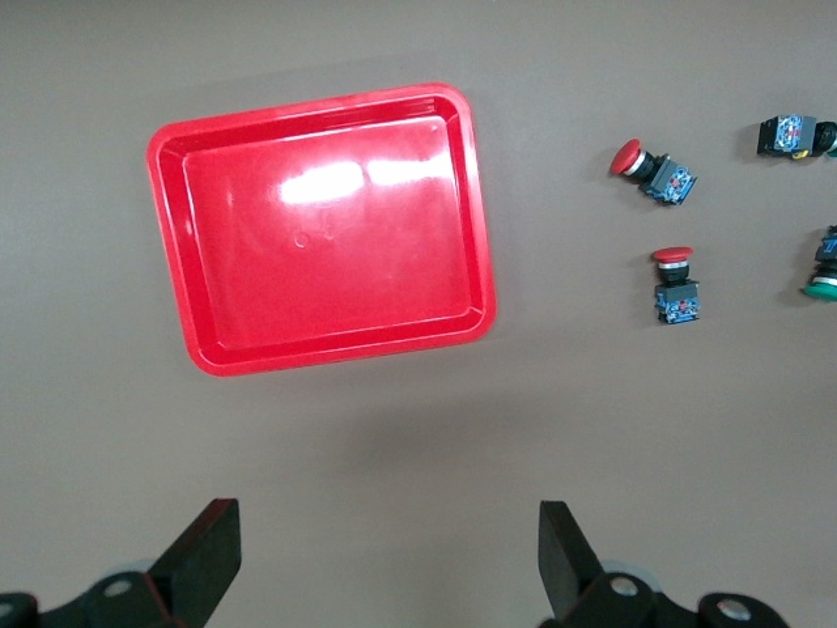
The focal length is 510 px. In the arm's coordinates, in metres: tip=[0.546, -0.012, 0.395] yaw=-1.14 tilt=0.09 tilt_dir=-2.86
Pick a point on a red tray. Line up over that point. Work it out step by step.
Red tray: pixel (323, 221)
Spot straight below the gripper: (418, 312)
Error right in the image ≈ -0.099 m
Error up in the image ≈ 0.101 m
Image right, in the arm's axes = (cos(yaw), sin(yaw)) = (cos(-1.14), sin(-1.14)) = (0.418, -0.909)
Image up, in the arm's axes = (-sin(yaw), cos(yaw)) = (0.909, 0.418)
Move = error right × image right + error up × image up = -0.099 × (0.418, -0.909) + 0.101 × (0.909, 0.418) = (0.050, 0.132) m
Target = tip + move = (0.546, -0.012) + (0.050, 0.132) = (0.596, 0.120) m
Distance to move = √(0.050² + 0.132²) = 0.141 m
Already lined up (within 0.02 m)? 0.141 ≥ 0.02, so no
